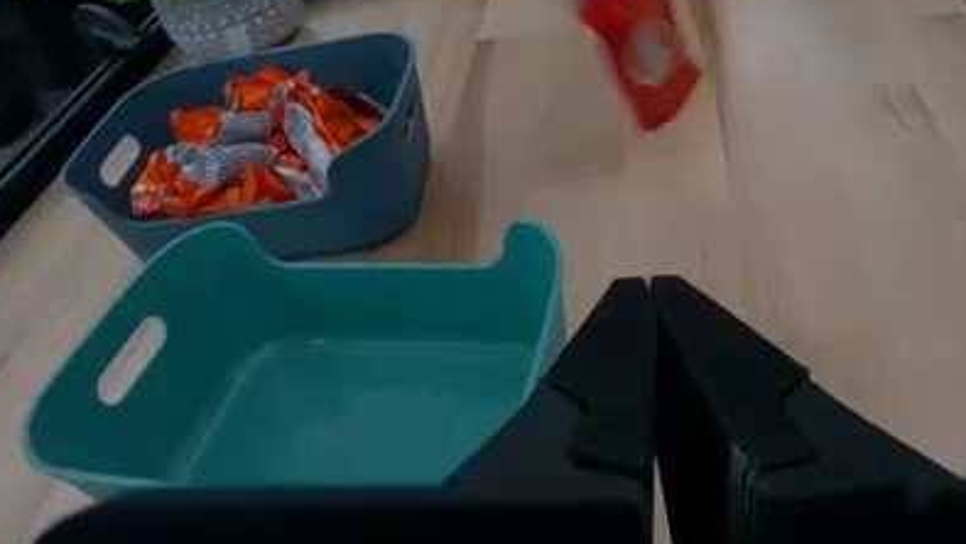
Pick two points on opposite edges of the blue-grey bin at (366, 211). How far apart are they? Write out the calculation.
Real size ≈ 15.7 cm
Opposite edges: (68, 188), (428, 131)
Apparent size = √((428 - 68)² + (188 - 131)²) = 364 px
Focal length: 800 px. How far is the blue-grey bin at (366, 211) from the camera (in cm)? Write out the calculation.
Distance = focal length · real size / apparent size = 800 · 15.7 / 364 = 34.5 cm
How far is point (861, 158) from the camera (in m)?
0.34
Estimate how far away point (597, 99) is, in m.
0.42
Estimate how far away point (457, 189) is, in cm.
37.9
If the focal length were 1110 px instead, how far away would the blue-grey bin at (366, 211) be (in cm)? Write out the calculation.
Distance = focal length · real size / apparent size = 1110 · 15.7 / 364 = 47.9 cm
